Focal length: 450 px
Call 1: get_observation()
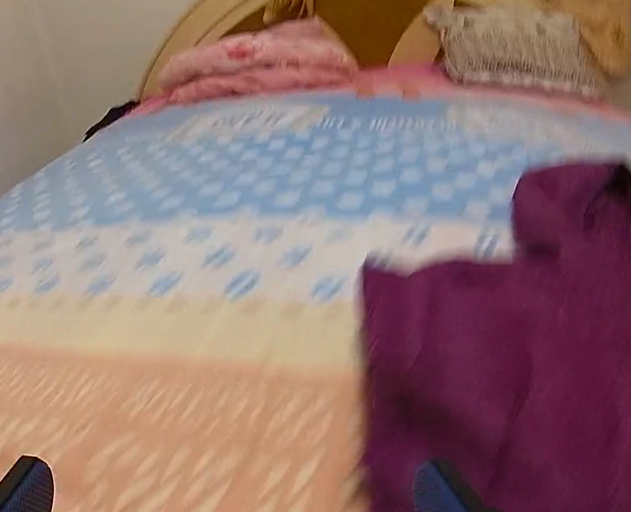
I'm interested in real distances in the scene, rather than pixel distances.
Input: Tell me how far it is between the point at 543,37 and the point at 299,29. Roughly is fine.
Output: About 849 mm
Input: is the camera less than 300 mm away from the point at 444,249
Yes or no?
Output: No
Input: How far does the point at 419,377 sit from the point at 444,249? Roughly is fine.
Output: About 216 mm
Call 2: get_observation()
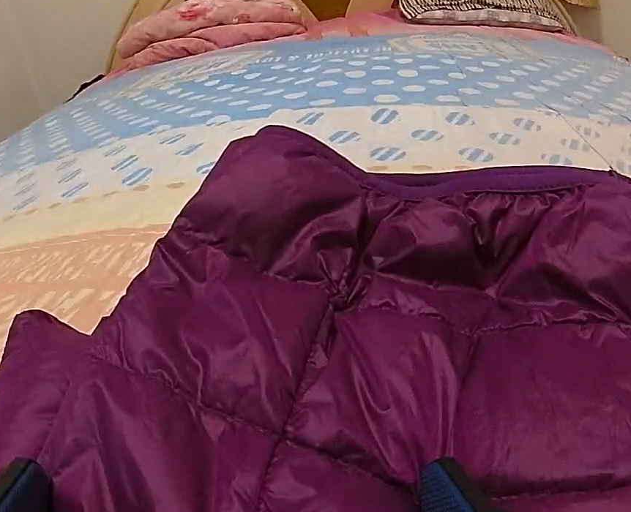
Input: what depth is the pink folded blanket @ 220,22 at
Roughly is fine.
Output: About 1199 mm
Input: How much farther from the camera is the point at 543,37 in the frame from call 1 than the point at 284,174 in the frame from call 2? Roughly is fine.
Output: 1148 mm
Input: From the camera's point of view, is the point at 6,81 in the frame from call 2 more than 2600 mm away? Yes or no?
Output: No
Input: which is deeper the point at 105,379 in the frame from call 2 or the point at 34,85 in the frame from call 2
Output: The point at 34,85 in the frame from call 2
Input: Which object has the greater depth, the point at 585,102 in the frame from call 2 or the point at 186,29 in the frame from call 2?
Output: The point at 186,29 in the frame from call 2
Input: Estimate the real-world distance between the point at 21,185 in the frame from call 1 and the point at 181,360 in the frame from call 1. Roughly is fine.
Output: About 710 mm
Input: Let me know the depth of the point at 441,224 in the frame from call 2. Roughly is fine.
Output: About 133 mm
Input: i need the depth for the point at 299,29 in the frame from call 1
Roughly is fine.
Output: About 1450 mm
